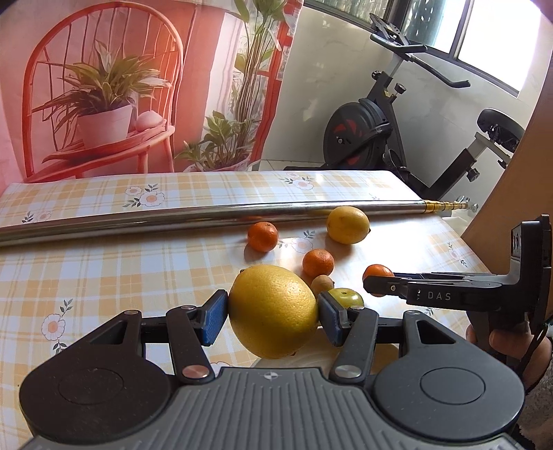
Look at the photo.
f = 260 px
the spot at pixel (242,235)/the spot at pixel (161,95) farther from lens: The spot at pixel (161,95).
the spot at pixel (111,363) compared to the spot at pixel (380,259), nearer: The spot at pixel (111,363).
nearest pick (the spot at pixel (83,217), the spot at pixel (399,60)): The spot at pixel (83,217).
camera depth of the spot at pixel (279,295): 11.8 centimeters.
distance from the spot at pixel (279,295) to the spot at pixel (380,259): 26.6 centimeters.
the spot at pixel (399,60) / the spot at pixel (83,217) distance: 120.7 centimeters.
